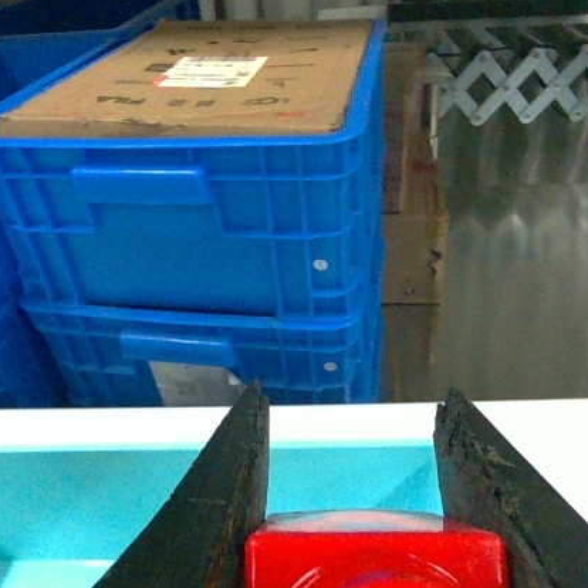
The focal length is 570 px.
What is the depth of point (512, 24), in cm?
131.3
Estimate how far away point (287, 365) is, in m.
0.503
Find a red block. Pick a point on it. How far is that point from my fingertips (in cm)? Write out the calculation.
Where the fingertips would meet: at (349, 402), depth ≈ 10.1 cm
Red block: at (375, 560), depth ≈ 6.9 cm
Forward = object depth - fingertip depth = 6.9 - 10.1 = -3.2 cm
Right of the fingertips ≈ 0.0 cm
Down from the fingertips ≈ 1.2 cm
Total distance = √(forward² + right² + down²) = √((-3.2)² + 0.0² + 1.2²) = 3.4 cm
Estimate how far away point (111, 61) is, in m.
0.633
